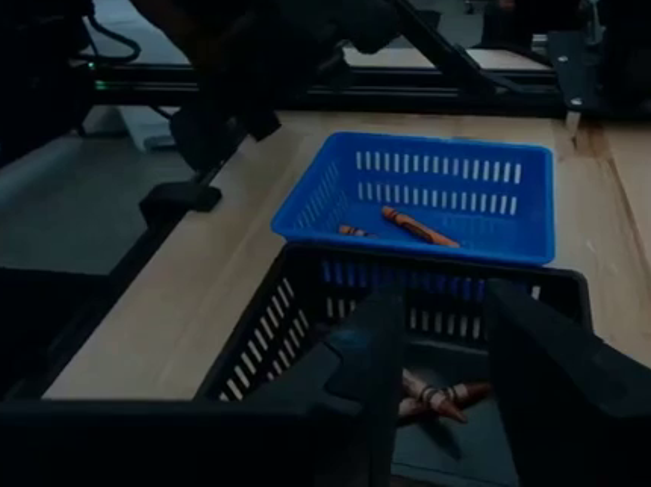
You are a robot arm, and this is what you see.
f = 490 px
<question>Current distance from fingertips to the crayon at column 392, row 214?</question>
<answer>9.5 in</answer>
<question>What's the camera's distance to the black basket at column 321, row 280?</question>
<answer>10.6 in</answer>
<question>The black basket at column 321, row 280: left or right of the hand?</question>
<answer>Left</answer>
